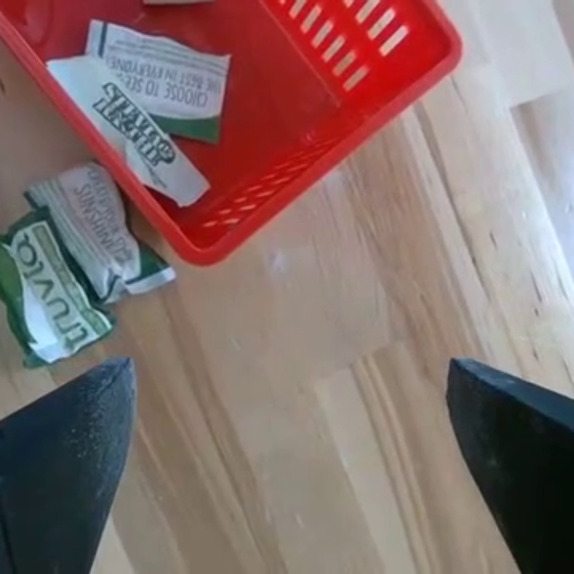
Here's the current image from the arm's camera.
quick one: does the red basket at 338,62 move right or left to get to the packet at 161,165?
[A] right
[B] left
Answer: B
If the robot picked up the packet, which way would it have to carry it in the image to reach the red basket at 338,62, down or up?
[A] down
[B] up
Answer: B
